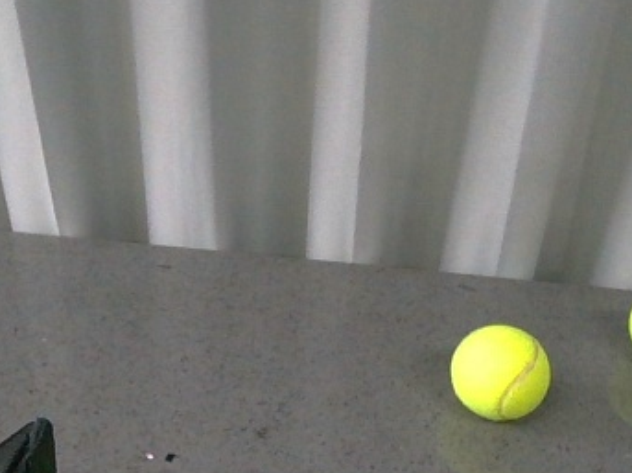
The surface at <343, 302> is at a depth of 655 millimeters.
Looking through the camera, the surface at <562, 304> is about 674 millimeters away.
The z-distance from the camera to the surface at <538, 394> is 503 millimeters.
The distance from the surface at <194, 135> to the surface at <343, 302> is 200 millimeters.
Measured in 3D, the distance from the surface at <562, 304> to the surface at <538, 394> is 190 millimeters.
